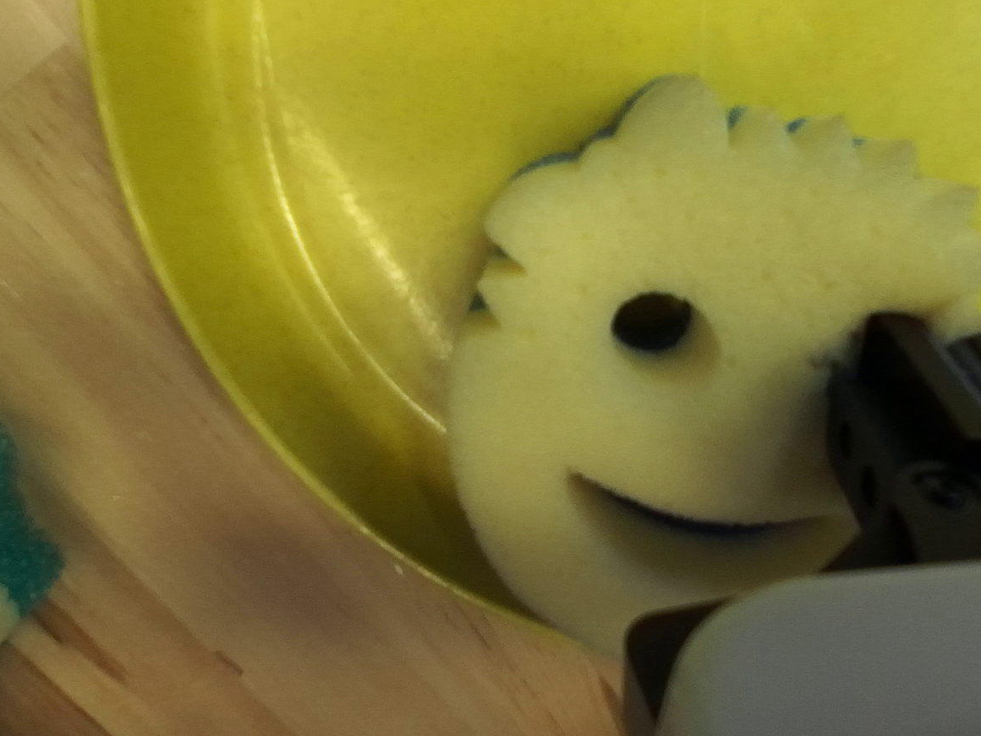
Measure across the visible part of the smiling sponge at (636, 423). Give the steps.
Real size ≈ 10.1 cm
Opposite edges: (523, 600), (834, 118)
Size in the image = √((834 - 523)² + (600 - 118)²) = 574 px
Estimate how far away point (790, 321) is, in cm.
14.6
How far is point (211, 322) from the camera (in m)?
0.16
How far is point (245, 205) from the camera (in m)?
0.17
